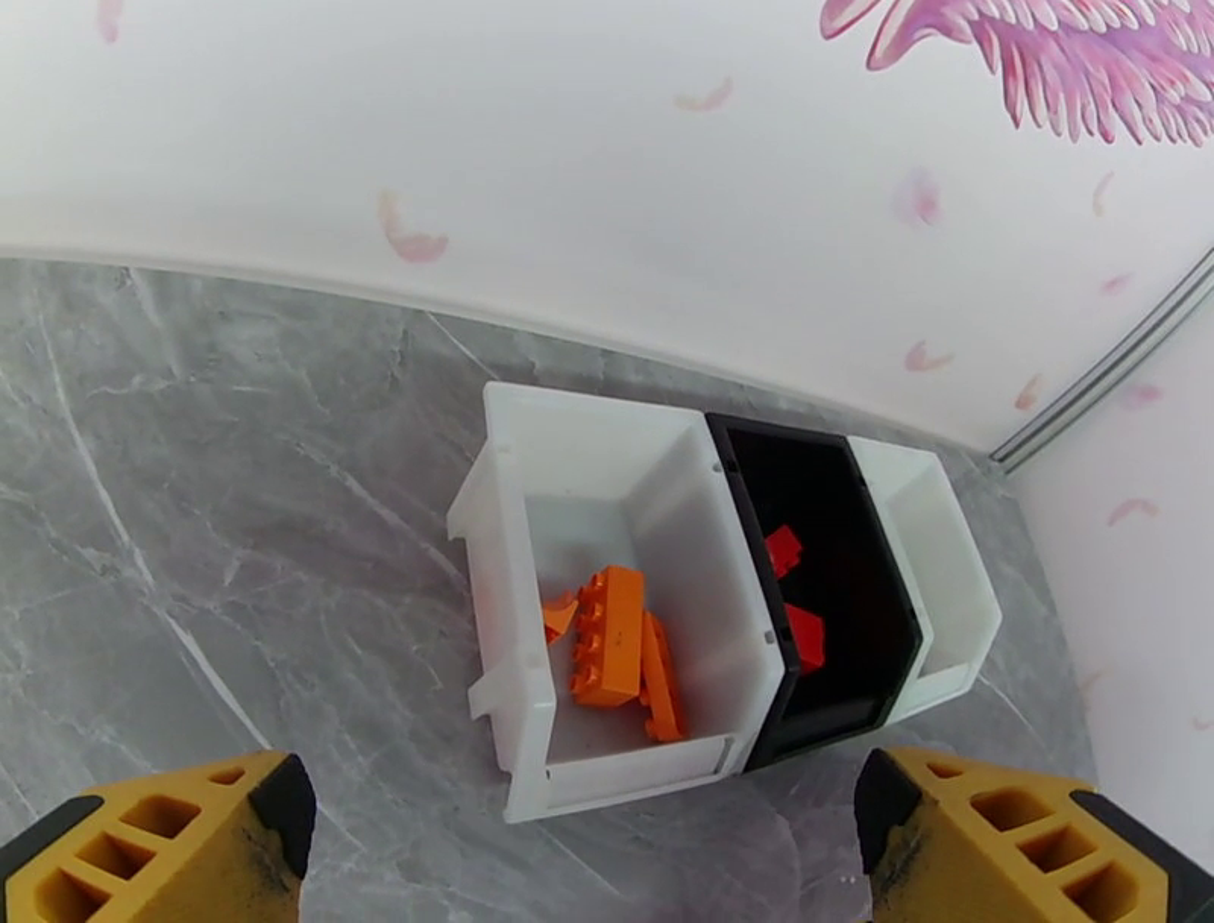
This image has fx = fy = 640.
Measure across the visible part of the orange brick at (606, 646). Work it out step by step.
Real size ≈ 6.8 cm
Edges: (604, 706), (611, 567)
Size in pixels = √((611 − 604)² + (706 − 567)²) = 139 px
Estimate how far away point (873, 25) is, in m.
0.276
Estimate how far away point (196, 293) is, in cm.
31.8
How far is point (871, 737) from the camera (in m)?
0.371
